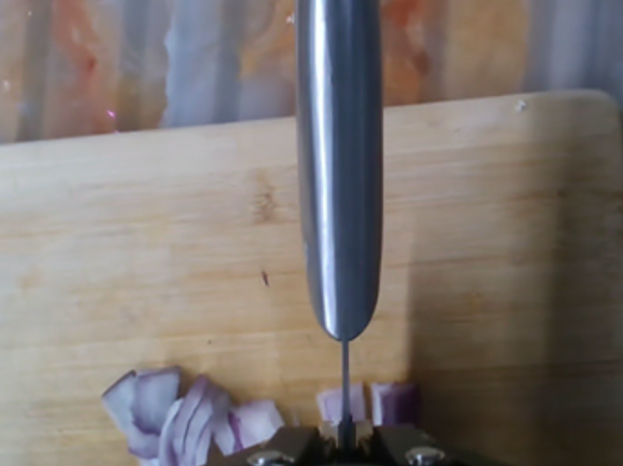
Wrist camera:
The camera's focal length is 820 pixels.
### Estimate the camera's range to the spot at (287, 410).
approximately 30.8 cm

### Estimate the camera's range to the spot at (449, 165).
approximately 29.5 cm

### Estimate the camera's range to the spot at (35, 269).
approximately 32.0 cm

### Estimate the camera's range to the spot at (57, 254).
approximately 31.9 cm

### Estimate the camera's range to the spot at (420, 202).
approximately 29.7 cm

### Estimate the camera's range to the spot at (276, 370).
approximately 30.8 cm

